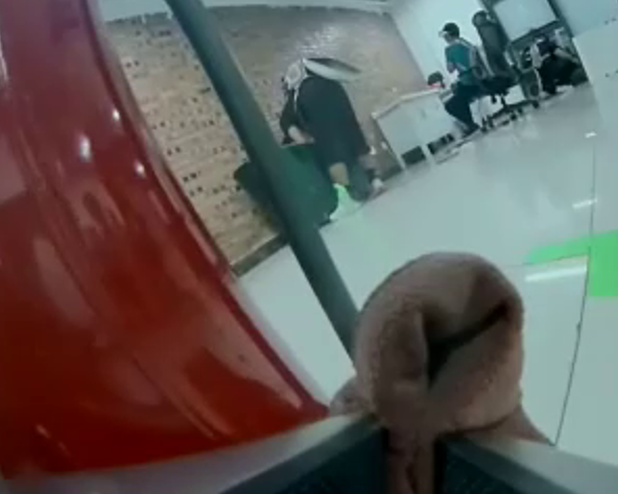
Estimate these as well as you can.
Which one's further back, the cloth @ <435, 336> or the point at <504, 88>? -> the point at <504, 88>
how far away is the point at <600, 99> from the camera in this shot
Give it in centimeters. -> 115.7 cm
How far is the cloth @ <435, 336> to the point at <600, 99> in centimeters? -> 205.7 cm
